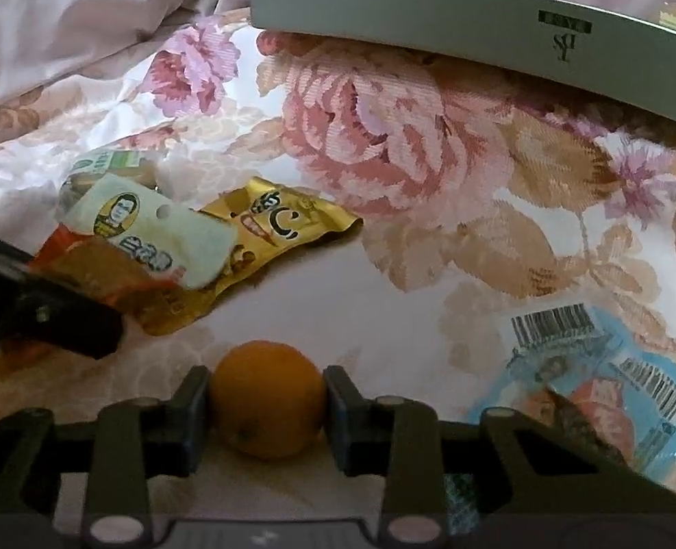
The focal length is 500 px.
> Check if the quilt at (396, 127) is closer to camera than the tofu pack at (135, 243).
A: Yes B: No
B: No
> Looking at this photo, what's the depth of the point at (365, 55)?
A: 10.4 cm B: 43.8 cm C: 16.8 cm D: 27.1 cm
D: 27.1 cm
> Say how far the quilt at (396, 127) is from the tofu pack at (135, 243).
A: 5.2 cm B: 3.1 cm C: 14.8 cm D: 8.8 cm
C: 14.8 cm
> Tell me if the point at (576, 511) is beyond 10 cm from the camera.
A: No B: Yes
A: No
